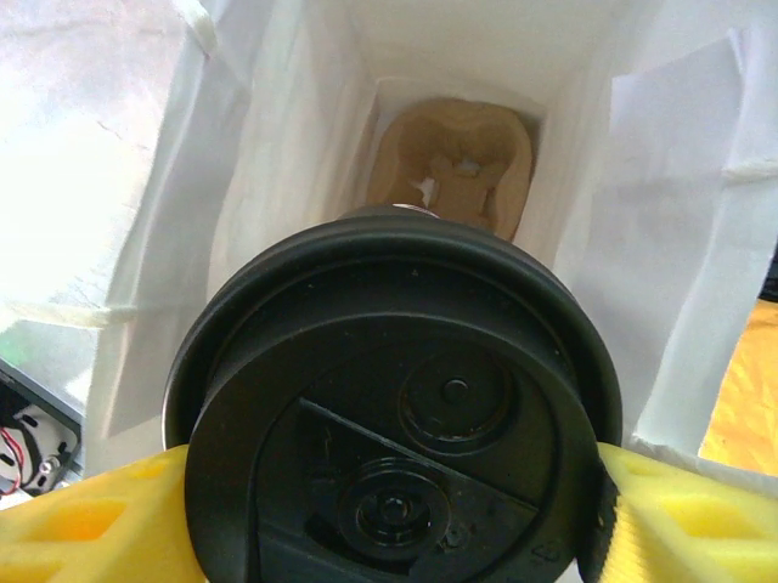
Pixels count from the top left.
In the pointing direction, the distance still to close between the jaws and the carrier at (451, 170) is 11.4 inches.
Of the open bag at (280, 158) and the takeout coffee at (395, 401), the one closer to the gripper's fingertips is the takeout coffee.
Relative to the end effector, the carrier at (451, 170) falls on the right.
